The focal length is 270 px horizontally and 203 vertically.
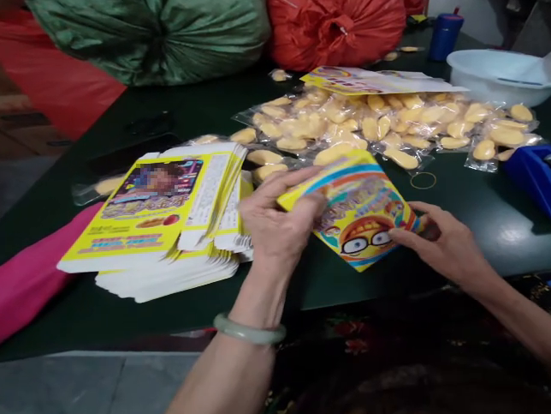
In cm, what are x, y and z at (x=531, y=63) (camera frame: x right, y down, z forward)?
(62.1, -47.2, 47.7)

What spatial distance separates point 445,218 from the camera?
10.31 inches

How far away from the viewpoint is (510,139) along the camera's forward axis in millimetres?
377

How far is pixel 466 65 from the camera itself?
48.5 centimetres

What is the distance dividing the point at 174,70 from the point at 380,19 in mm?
536

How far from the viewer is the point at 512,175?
1.205 feet

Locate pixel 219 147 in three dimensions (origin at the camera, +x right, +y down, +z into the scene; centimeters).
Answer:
(-7.8, -11.5, 42.4)

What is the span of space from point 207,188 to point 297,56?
0.581 metres

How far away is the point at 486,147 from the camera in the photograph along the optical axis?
0.407 m

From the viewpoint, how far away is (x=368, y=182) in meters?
0.249

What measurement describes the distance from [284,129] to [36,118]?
6.170 feet

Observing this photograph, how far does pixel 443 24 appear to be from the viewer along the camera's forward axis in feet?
2.024

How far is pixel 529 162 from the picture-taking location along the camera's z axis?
0.321m

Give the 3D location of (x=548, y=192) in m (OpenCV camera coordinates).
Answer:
(0.386, -0.022, 0.298)

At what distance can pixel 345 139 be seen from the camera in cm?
46.9
